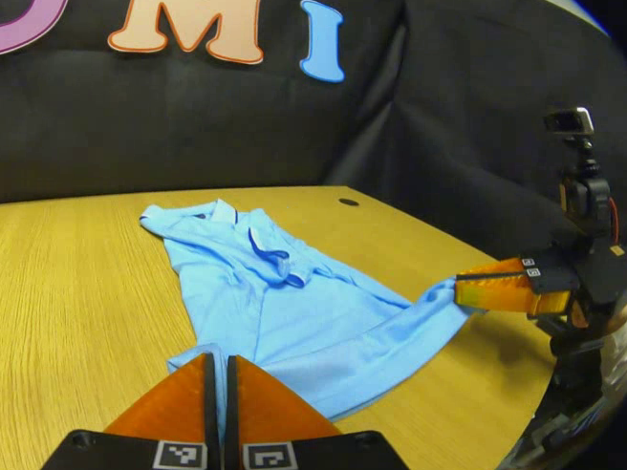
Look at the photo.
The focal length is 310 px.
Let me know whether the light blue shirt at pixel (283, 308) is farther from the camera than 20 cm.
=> Yes.
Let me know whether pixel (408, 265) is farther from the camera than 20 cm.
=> Yes.
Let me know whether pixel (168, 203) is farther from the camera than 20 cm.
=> Yes.
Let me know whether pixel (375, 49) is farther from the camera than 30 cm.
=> Yes.
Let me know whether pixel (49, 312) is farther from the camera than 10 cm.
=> Yes.
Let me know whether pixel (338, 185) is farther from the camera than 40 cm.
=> Yes.
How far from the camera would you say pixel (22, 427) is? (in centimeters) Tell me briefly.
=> Maybe 8.7 cm.
